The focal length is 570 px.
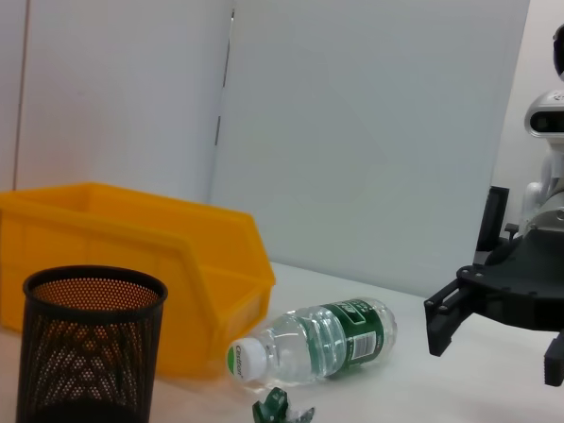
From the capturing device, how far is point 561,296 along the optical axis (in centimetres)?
36.0

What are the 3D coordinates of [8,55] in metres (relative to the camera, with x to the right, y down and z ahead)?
(-0.220, -0.126, 0.467)

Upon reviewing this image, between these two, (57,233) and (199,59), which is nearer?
(57,233)

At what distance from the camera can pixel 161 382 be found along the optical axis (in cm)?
44.7

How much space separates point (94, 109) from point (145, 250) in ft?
0.713

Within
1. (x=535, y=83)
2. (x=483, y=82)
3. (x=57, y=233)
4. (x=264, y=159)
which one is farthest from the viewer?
(x=535, y=83)

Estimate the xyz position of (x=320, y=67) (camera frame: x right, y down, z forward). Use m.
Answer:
(0.054, -0.200, 0.800)

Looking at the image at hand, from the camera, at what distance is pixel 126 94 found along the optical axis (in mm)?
630

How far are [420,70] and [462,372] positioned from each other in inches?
15.62

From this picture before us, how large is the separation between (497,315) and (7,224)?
38.7cm

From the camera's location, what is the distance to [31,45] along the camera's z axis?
48.8 cm

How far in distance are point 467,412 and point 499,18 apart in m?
0.490

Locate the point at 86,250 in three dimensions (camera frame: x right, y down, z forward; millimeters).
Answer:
(-154, 31, 456)

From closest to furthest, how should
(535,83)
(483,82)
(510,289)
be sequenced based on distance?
(510,289)
(483,82)
(535,83)

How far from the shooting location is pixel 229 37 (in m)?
0.834

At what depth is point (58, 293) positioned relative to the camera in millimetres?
362

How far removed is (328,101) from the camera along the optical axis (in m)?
0.803

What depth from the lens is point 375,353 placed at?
1.675 ft

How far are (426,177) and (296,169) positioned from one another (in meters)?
0.183

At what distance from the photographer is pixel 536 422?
47.8cm

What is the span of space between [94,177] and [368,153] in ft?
1.212

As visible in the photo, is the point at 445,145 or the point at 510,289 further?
the point at 445,145

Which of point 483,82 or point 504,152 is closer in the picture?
point 483,82
